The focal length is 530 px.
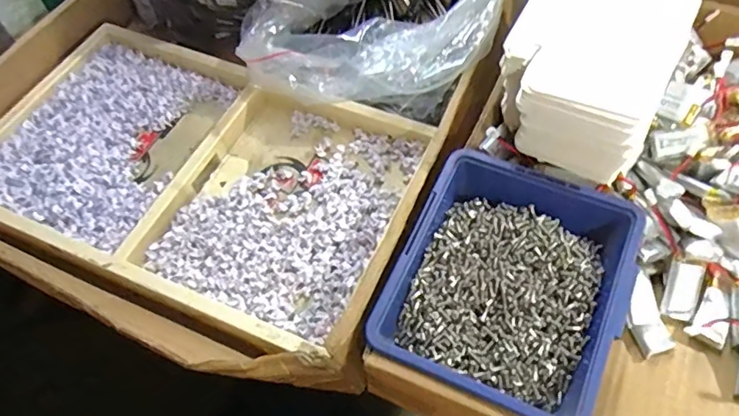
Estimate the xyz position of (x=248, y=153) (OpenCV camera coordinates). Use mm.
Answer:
(-95, -43, 425)

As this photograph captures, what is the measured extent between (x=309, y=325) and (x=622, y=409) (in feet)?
0.643

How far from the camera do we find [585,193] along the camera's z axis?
1.040 ft

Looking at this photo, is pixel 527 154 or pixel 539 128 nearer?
pixel 539 128

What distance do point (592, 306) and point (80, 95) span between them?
417 millimetres

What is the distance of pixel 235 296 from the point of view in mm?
346

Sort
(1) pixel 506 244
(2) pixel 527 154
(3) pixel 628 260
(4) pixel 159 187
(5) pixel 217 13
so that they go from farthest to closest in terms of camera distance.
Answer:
1. (5) pixel 217 13
2. (4) pixel 159 187
3. (2) pixel 527 154
4. (1) pixel 506 244
5. (3) pixel 628 260

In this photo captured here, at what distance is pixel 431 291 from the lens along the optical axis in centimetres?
31.0

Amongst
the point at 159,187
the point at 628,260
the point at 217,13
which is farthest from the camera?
the point at 217,13

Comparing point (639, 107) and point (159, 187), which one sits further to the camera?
point (159, 187)

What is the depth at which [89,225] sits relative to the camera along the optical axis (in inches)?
15.08

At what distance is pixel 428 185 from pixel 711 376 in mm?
209

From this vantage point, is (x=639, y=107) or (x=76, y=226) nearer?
(x=639, y=107)

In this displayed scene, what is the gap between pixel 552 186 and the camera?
1.061 feet

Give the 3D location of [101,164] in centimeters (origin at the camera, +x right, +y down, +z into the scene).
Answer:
(-20.1, -3.2, 40.8)

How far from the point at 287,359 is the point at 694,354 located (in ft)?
0.821

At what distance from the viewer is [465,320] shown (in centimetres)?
30.6

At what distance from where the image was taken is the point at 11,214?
1.251 feet

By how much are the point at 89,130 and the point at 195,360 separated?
218mm

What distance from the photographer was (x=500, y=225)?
33.0 centimetres

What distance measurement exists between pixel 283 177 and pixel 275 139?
4.1cm

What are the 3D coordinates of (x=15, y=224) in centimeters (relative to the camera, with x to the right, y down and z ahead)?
(-24.8, 1.2, 38.2)

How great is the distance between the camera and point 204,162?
401 millimetres
